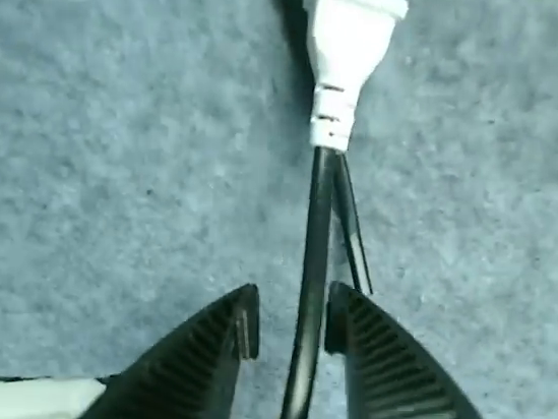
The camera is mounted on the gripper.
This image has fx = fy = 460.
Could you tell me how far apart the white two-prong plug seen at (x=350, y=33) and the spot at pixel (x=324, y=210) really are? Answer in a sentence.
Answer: The white two-prong plug seen at (x=350, y=33) and the spot at pixel (x=324, y=210) sit about 4.1 cm from each other.
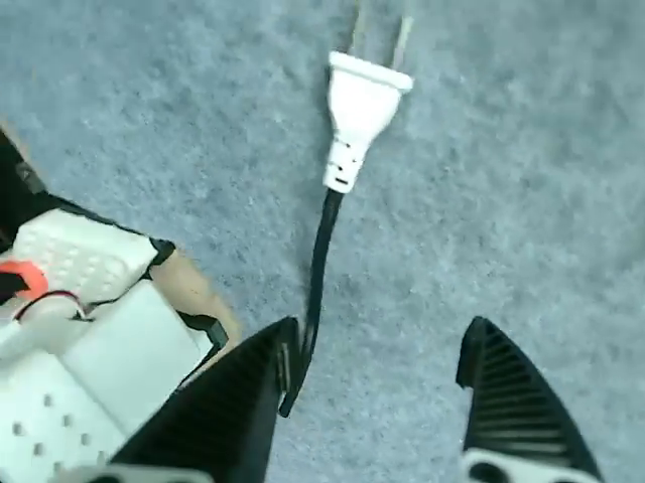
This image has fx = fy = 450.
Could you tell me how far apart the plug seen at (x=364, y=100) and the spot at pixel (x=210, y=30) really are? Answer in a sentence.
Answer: The plug seen at (x=364, y=100) and the spot at pixel (x=210, y=30) sit about 5.5 cm from each other.
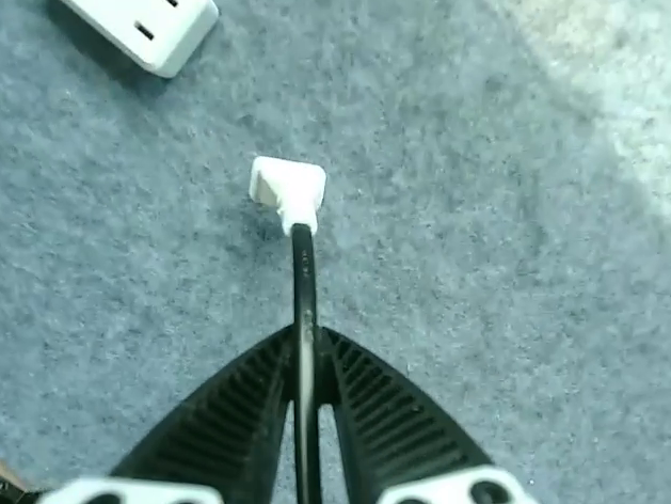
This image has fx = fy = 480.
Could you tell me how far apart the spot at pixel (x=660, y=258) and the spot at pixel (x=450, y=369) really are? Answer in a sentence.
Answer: The spot at pixel (x=660, y=258) and the spot at pixel (x=450, y=369) sit about 9.5 cm from each other.
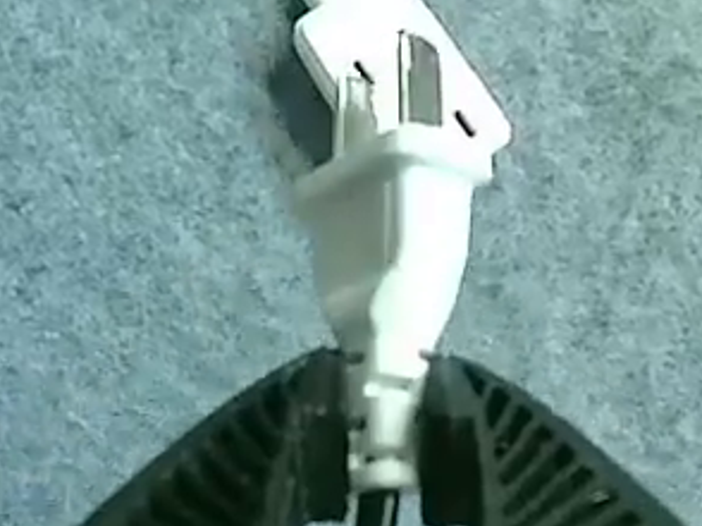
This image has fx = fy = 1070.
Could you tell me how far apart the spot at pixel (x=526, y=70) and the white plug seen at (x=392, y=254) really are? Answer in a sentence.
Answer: The spot at pixel (x=526, y=70) and the white plug seen at (x=392, y=254) sit about 13.1 cm from each other.
